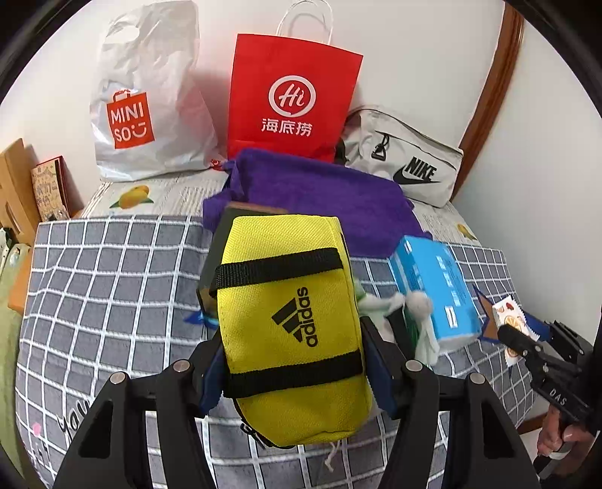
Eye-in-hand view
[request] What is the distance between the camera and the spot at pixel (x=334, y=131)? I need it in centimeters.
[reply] The camera is 40.5 cm from the spot at pixel (x=334, y=131).
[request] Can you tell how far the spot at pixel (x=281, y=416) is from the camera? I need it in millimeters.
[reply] About 81 mm from the camera.
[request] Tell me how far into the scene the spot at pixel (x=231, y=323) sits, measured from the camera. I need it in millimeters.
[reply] Approximately 91 mm.
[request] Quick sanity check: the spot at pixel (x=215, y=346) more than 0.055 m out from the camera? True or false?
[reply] true
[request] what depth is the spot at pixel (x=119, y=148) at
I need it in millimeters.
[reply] The camera is 270 mm from the spot at pixel (x=119, y=148).
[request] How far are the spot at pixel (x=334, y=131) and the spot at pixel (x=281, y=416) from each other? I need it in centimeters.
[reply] About 46.5 cm apart.
